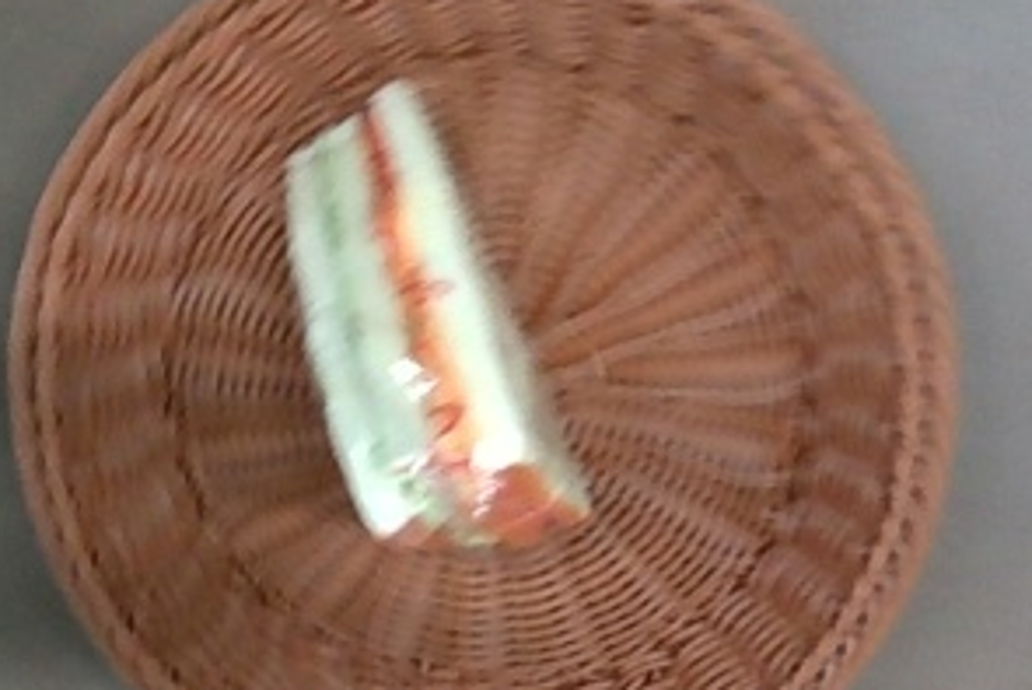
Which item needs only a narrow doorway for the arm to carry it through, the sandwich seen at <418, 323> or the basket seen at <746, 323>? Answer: The sandwich.
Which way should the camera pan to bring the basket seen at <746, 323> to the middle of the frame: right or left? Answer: Right.
